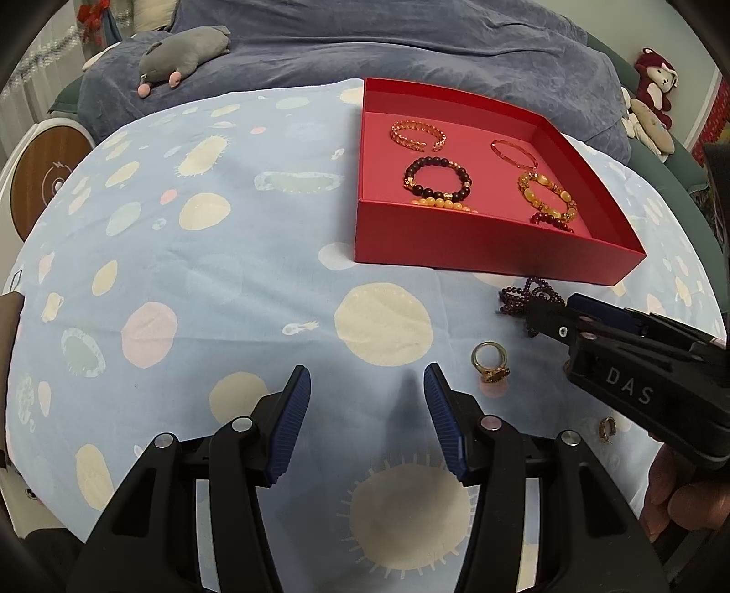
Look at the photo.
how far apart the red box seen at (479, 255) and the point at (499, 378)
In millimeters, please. ~74 millimetres
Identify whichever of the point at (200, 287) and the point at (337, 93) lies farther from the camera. the point at (337, 93)
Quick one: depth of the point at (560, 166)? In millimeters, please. ~246 millimetres
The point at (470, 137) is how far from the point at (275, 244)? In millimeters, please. ~260 millimetres
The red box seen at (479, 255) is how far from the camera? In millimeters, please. ~160 millimetres
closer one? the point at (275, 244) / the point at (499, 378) the point at (499, 378)
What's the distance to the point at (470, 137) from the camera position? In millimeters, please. ~278 millimetres
